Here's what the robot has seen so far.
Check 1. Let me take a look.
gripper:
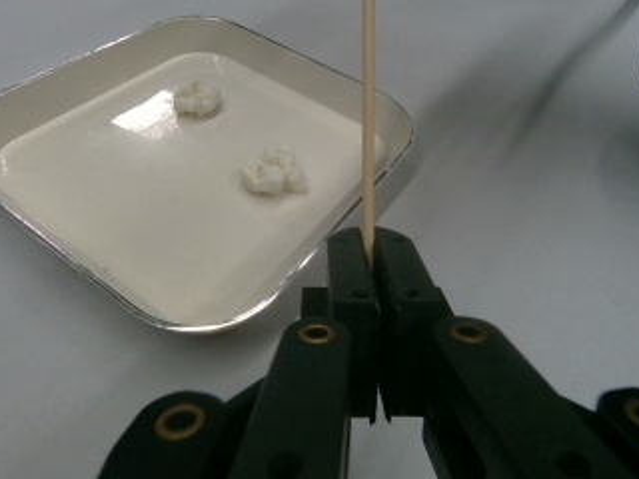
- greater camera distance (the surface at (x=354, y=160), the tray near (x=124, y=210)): the surface at (x=354, y=160)
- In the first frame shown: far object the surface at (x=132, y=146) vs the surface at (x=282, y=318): the surface at (x=132, y=146)
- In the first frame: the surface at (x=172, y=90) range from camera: 22 cm
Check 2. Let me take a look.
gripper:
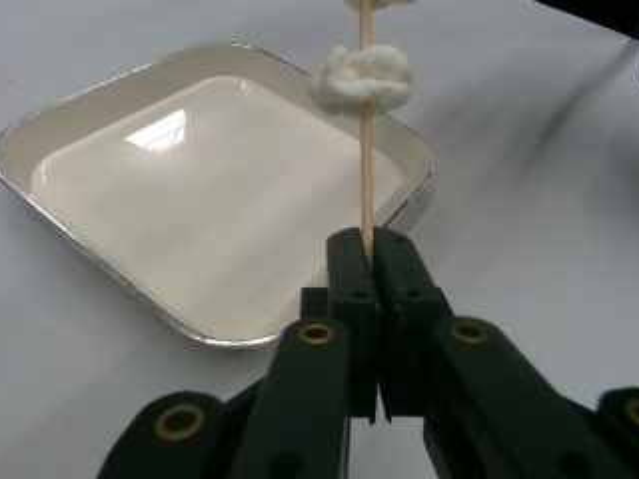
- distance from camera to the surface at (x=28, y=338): 14 cm
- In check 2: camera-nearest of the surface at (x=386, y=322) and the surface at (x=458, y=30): the surface at (x=386, y=322)
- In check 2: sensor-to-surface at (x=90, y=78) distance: 24 cm
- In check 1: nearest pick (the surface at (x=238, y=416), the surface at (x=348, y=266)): the surface at (x=238, y=416)
